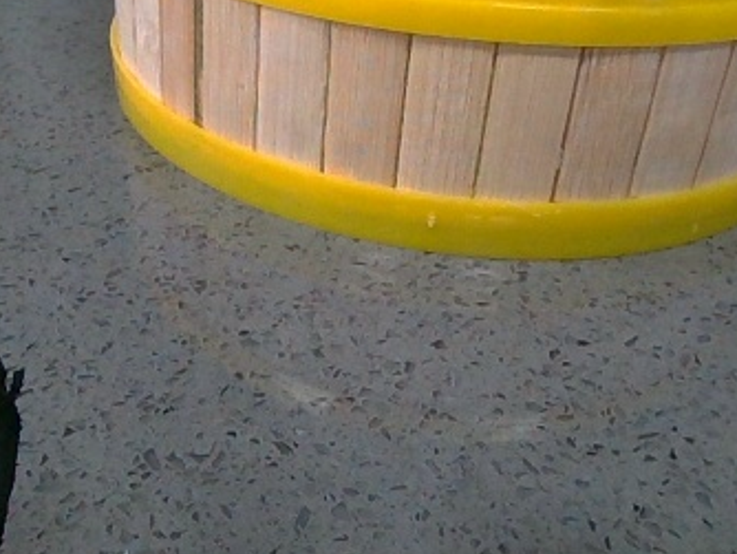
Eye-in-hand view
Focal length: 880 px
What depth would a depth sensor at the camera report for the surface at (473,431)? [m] 0.166
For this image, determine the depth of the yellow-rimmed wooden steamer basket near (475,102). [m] 0.191
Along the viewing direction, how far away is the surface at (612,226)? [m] 0.211
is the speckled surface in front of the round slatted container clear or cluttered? It's clear, with just some faint reflections on it.
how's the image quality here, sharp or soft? A bit soft and grainy
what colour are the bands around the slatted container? Bright yellow
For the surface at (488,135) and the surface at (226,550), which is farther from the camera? surface at (488,135)
